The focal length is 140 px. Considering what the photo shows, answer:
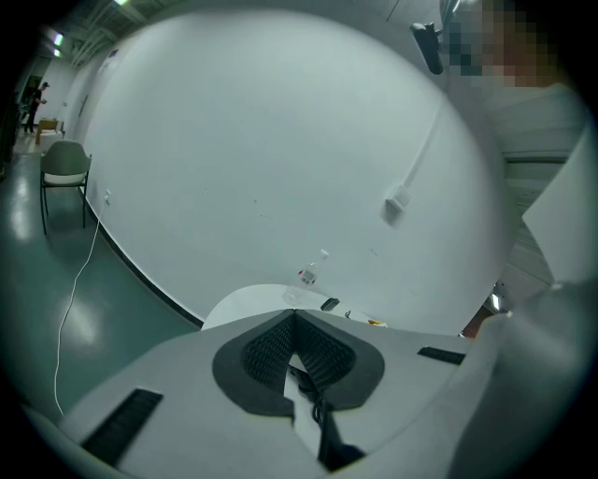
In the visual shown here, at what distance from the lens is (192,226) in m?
0.608

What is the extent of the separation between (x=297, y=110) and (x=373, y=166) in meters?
0.398

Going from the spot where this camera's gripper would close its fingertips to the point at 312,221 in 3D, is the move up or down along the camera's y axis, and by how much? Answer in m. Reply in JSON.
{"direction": "up", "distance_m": 0.130}

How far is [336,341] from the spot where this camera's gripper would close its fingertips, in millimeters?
48

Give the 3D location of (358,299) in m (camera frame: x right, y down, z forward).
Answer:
(0.329, 0.333, 0.703)

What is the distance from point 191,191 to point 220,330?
2.411ft

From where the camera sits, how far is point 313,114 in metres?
0.473

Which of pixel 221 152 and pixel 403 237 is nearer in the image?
pixel 221 152

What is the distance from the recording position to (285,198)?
0.572 m

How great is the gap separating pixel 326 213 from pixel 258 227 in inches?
11.89

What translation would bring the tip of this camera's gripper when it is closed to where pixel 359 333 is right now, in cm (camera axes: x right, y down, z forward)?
(2.8, 0.2, -4.0)

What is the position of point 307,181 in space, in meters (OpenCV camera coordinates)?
(0.039, -0.239, 0.551)

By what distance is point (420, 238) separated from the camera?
607 millimetres

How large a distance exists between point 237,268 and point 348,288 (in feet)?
1.863

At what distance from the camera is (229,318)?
323 mm

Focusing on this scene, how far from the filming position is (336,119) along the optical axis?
0.476m

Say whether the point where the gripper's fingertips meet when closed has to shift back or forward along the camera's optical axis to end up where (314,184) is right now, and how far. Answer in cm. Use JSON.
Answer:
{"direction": "forward", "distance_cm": 44.5}

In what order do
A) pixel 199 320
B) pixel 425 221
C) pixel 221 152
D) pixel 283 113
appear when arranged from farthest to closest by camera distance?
pixel 199 320 → pixel 425 221 → pixel 221 152 → pixel 283 113

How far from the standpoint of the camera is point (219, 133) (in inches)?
19.39

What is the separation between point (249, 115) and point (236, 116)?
0.062m

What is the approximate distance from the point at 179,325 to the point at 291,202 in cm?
113.5

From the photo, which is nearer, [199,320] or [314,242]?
[314,242]

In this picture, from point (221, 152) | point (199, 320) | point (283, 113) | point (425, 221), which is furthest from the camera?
point (199, 320)

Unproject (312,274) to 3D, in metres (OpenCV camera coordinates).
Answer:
(0.046, 0.114, 0.443)

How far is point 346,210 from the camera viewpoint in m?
0.580

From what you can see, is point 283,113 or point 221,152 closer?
point 283,113

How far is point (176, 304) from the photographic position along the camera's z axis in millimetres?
764
